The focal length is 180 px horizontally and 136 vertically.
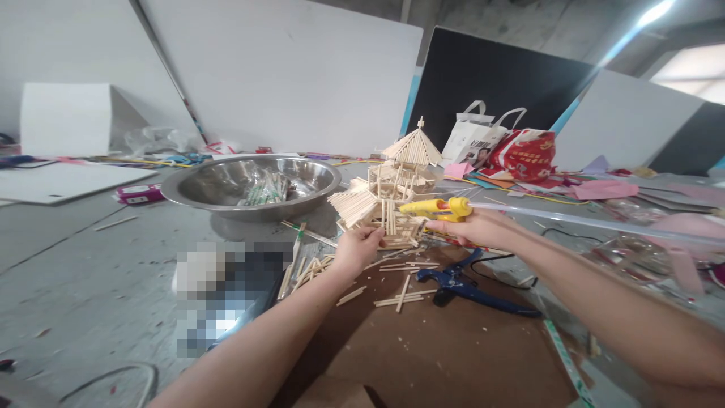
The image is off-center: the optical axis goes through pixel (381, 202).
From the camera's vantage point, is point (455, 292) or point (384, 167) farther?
point (384, 167)

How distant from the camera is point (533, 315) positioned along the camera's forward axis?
279 millimetres

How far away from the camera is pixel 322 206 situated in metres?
0.474

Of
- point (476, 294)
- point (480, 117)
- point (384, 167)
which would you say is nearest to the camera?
point (476, 294)

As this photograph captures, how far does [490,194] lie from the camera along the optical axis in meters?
0.682

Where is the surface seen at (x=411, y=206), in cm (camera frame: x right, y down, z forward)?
(4.3, 0.8, 25.5)

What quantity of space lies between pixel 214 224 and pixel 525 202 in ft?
3.068

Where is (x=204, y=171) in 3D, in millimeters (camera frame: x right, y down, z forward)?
(-354, -82, 361)

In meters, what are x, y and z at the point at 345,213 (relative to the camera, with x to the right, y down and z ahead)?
(-0.065, 0.026, 0.328)

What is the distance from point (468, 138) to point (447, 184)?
298 mm

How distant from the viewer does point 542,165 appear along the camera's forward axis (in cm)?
77.6

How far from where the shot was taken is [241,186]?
426mm

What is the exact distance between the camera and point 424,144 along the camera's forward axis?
1.473ft

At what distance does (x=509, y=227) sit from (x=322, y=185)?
0.424 m

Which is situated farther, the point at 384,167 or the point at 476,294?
the point at 384,167

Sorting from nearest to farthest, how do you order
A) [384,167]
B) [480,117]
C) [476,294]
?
[476,294] → [384,167] → [480,117]

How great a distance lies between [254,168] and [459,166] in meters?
0.749

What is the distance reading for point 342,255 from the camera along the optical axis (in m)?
0.240

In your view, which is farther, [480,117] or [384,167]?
[480,117]

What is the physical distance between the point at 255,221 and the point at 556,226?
32.09 inches

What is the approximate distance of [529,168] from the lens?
79.3 cm

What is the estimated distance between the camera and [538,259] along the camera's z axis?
18.6 cm

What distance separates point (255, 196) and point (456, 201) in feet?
1.384
